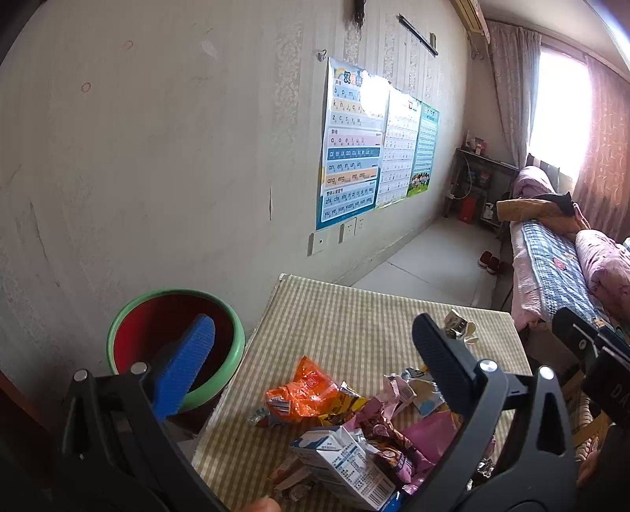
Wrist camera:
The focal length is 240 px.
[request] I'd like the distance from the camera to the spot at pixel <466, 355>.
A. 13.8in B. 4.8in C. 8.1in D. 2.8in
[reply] D. 2.8in
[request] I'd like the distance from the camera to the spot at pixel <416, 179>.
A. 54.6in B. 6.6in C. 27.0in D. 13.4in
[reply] A. 54.6in
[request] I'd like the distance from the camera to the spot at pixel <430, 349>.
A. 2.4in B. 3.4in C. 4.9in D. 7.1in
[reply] B. 3.4in
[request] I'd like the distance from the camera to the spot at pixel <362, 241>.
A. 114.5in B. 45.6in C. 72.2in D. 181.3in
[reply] B. 45.6in
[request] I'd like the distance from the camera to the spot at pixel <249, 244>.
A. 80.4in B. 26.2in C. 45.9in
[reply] B. 26.2in
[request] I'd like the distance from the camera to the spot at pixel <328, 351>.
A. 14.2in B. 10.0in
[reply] A. 14.2in
